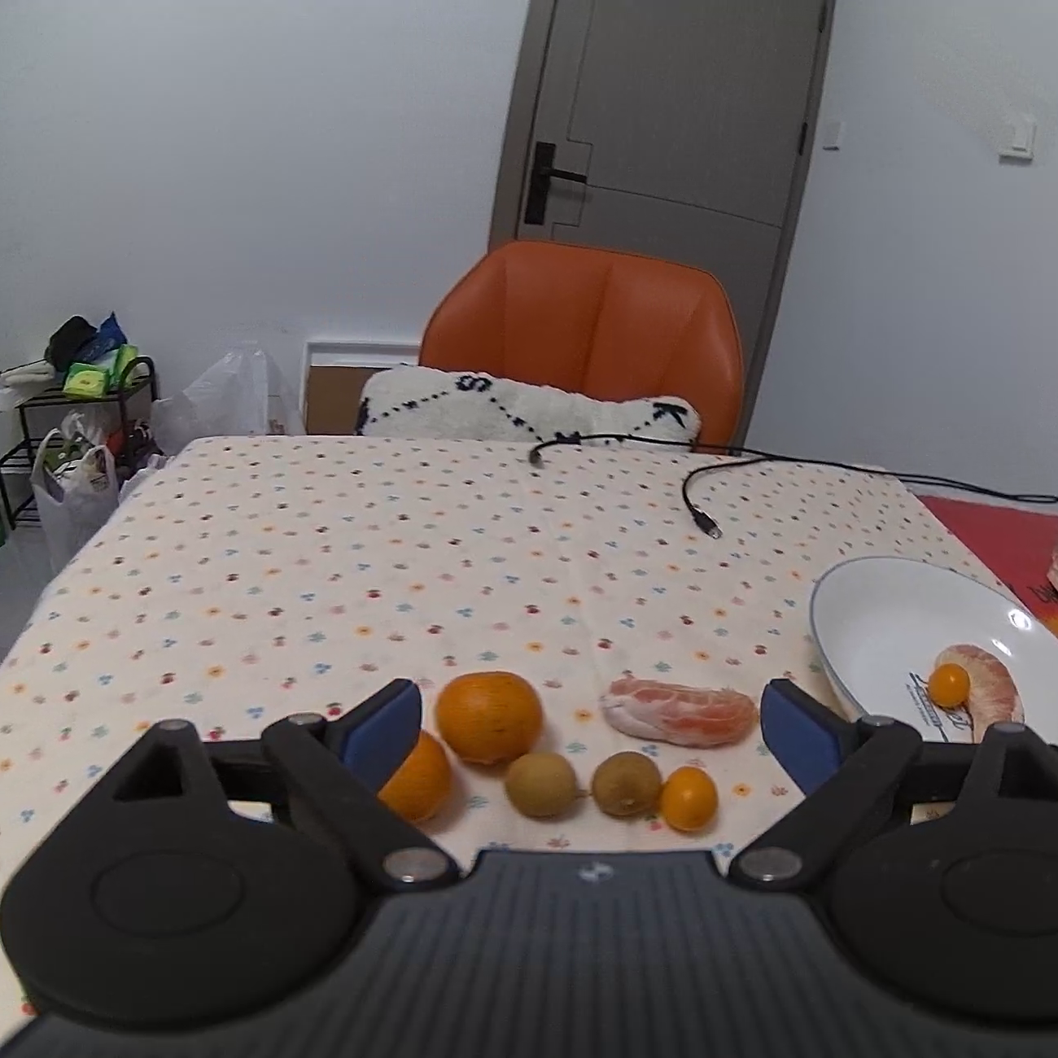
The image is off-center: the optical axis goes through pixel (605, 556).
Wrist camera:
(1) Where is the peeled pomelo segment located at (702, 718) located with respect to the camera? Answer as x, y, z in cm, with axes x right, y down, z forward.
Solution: (4.7, 7.6, 25.6)
